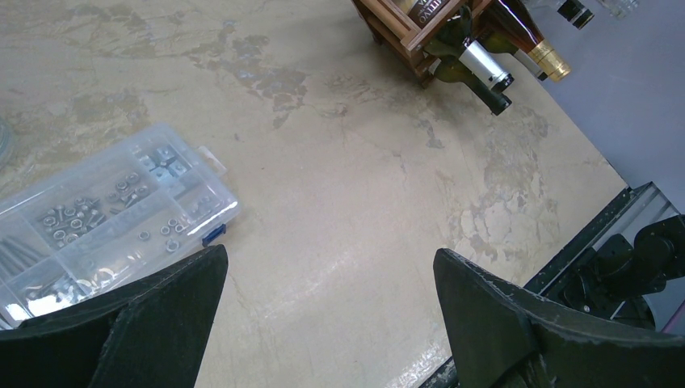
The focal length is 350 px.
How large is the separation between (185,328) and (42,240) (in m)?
0.298

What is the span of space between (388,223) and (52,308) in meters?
0.354

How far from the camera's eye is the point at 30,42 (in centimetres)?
41.8

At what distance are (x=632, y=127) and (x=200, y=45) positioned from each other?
31.49 inches

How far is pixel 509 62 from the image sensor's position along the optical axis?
2.384ft

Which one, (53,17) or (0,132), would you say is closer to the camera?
(0,132)

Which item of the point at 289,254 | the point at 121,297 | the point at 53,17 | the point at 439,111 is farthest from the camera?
the point at 439,111

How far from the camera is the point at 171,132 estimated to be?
386mm

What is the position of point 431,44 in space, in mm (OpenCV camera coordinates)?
(106, -189, 435)

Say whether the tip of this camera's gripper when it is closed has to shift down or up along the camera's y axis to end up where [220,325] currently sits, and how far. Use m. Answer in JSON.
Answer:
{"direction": "down", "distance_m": 0.108}

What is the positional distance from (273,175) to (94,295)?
22.2cm

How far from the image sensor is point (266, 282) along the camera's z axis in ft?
1.265

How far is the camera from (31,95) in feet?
1.284

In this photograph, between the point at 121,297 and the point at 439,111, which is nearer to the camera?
the point at 121,297

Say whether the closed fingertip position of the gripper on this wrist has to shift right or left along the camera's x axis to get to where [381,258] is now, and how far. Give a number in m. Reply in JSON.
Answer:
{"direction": "right", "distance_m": 0.051}

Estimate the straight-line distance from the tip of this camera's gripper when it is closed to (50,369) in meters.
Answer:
0.099

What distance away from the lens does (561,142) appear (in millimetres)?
664

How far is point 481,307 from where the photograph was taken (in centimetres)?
9.6

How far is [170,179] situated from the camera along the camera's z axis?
1.183 ft

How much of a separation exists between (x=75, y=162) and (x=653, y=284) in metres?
0.722

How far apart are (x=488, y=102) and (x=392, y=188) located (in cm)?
20.1

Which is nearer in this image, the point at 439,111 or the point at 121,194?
the point at 121,194

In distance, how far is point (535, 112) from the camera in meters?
0.680

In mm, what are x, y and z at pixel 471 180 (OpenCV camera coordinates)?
(196, -23, 547)

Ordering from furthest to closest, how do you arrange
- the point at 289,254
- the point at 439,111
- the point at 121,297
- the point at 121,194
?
the point at 439,111 > the point at 289,254 > the point at 121,194 > the point at 121,297

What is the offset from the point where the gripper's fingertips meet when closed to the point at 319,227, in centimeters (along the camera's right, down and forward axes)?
(-2.7, 1.5, 28.6)

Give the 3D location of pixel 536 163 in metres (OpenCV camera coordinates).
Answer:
(0.337, -0.056, 0.615)
